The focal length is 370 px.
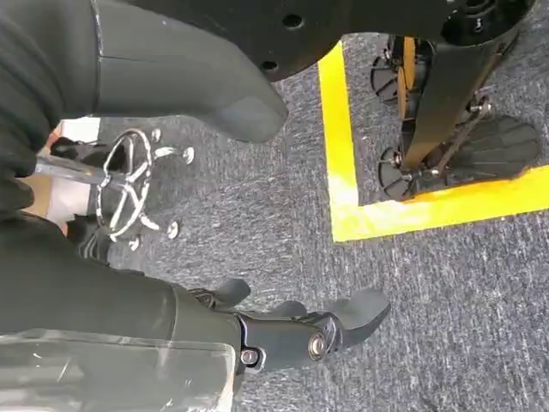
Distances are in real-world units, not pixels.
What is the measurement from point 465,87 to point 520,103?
0.304 metres

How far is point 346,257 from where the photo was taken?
0.702 metres

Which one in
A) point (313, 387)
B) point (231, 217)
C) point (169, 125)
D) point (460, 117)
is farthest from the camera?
point (169, 125)

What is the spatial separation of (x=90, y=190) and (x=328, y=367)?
1.063 m

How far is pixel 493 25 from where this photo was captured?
0.816 feet

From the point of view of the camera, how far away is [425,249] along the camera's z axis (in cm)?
60.7

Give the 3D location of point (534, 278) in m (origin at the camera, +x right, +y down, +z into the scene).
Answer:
(0.365, 0.102, 0.502)

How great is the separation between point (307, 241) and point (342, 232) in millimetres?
85

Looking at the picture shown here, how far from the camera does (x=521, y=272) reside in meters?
0.513

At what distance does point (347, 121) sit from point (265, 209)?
270 mm

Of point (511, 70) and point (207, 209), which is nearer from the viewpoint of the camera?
point (511, 70)

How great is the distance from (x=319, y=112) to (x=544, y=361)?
23.03 inches

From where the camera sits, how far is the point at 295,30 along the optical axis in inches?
6.67

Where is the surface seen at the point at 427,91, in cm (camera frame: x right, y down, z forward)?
(14.0, -10.5, 33.5)

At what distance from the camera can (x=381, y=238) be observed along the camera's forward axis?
66.2cm

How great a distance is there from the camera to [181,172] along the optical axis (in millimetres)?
1096

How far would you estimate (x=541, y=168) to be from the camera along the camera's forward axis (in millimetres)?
516

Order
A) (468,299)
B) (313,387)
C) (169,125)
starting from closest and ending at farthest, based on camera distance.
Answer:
(468,299)
(313,387)
(169,125)

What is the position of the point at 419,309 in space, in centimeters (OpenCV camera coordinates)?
(23.8, 17.0, 59.9)

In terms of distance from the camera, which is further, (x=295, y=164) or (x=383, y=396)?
(x=295, y=164)

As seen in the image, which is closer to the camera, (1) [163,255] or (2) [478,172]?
(2) [478,172]

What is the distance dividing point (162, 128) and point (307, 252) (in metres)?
0.694

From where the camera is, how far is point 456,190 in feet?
1.932
